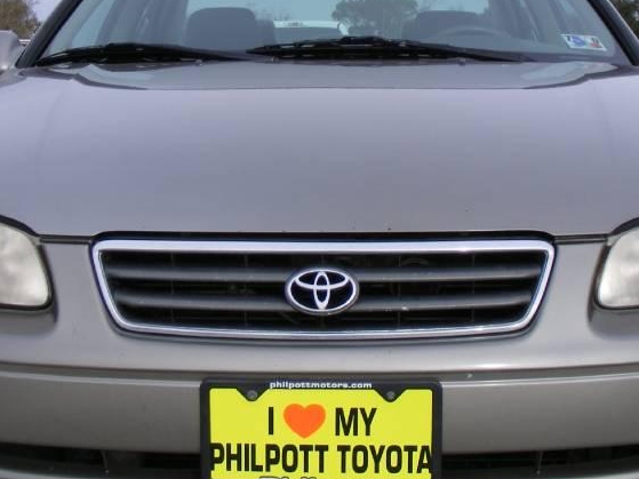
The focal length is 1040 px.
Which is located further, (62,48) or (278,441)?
(62,48)

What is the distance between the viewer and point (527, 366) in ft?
5.21

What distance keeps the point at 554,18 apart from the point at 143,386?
169cm

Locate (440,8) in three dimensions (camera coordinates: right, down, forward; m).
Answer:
(0.32, -0.62, 2.74)

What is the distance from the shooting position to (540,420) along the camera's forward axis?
159 centimetres

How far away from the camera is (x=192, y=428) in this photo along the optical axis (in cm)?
159

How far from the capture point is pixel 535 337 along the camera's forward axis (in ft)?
5.29

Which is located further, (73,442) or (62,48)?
(62,48)

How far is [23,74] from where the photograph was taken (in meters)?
2.49

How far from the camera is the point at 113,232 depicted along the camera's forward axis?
1667 mm

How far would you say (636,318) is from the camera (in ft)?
5.50

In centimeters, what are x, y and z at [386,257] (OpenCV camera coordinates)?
(11, 3, 164)

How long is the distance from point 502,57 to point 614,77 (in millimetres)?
272

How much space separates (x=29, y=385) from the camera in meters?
1.61

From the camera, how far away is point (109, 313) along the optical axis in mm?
1646

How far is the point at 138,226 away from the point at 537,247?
64 centimetres

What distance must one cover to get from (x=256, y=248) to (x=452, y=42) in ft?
3.75

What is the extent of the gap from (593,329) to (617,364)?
2.5 inches

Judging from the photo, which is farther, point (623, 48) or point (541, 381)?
point (623, 48)

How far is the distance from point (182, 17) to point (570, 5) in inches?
41.8

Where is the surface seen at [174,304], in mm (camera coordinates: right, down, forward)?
(-228, 102, 1638)
